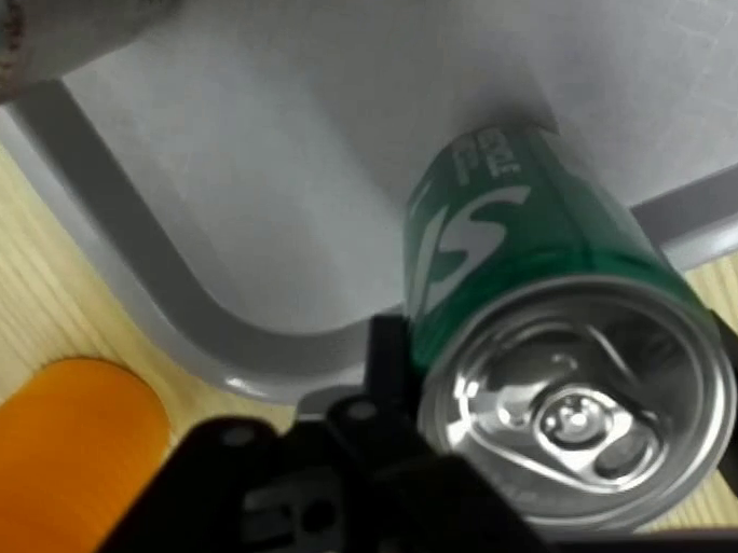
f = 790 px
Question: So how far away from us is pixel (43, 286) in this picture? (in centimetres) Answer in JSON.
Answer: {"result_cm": 28.6}

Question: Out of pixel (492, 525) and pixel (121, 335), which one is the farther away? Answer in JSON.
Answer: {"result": "pixel (121, 335)"}

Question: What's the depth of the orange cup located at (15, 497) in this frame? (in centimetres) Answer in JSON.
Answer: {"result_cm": 23.9}

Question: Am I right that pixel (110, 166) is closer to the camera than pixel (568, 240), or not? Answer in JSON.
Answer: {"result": false}

